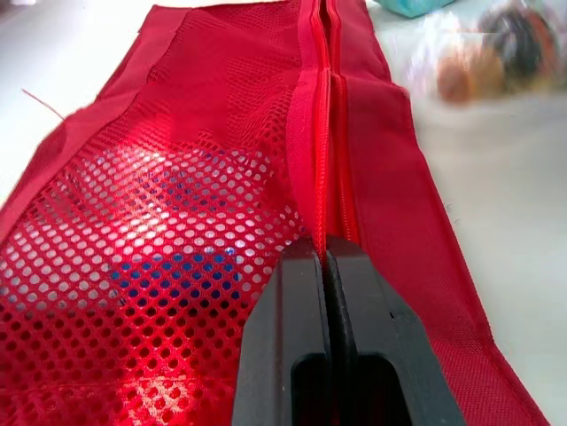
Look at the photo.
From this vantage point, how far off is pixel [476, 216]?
About 4.8 inches
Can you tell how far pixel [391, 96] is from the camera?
About 6.3 inches
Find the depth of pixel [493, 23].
About 7.4 inches
